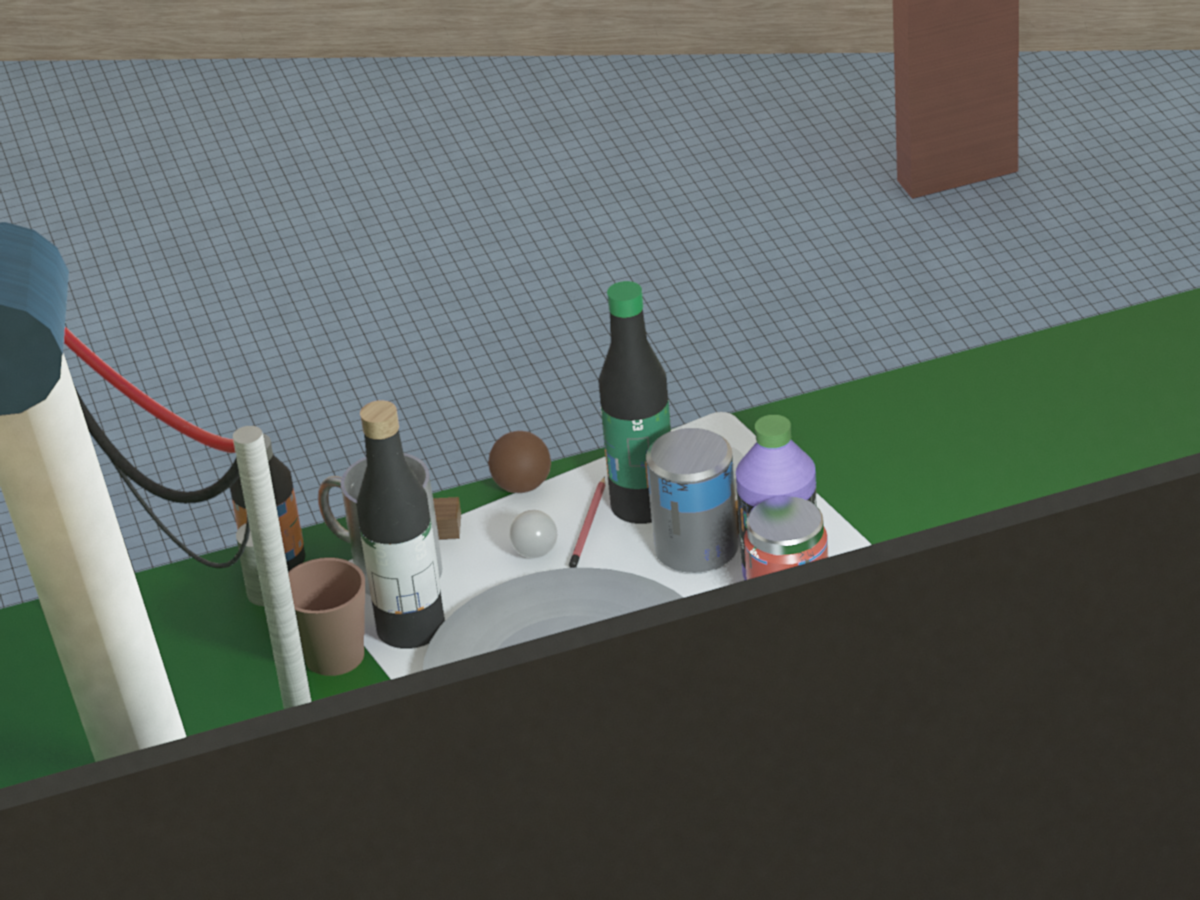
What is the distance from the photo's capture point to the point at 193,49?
17.510 ft

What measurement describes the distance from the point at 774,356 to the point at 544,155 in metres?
0.689

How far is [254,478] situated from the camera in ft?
7.570

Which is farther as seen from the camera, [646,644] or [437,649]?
[437,649]

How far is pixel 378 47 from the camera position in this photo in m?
5.291

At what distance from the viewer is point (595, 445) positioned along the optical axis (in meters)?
4.380

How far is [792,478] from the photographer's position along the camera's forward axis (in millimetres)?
2608

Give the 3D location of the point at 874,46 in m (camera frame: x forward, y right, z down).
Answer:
(5.177, 0.457, -0.672)

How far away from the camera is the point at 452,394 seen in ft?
14.779

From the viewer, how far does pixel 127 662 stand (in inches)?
83.33

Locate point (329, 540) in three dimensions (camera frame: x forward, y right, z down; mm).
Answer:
(2782, -242, 81)

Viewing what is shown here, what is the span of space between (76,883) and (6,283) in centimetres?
39.4

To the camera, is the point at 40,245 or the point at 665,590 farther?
the point at 665,590

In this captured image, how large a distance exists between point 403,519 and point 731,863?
509mm

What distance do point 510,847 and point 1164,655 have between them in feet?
1.617

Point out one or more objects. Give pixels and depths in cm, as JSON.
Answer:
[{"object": "bottle", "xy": [397, 537], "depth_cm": 258.1}, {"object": "cup", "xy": [329, 614], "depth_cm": 258.1}]

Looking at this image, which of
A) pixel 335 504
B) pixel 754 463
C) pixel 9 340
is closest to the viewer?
pixel 9 340

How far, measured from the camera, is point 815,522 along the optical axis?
8.426ft
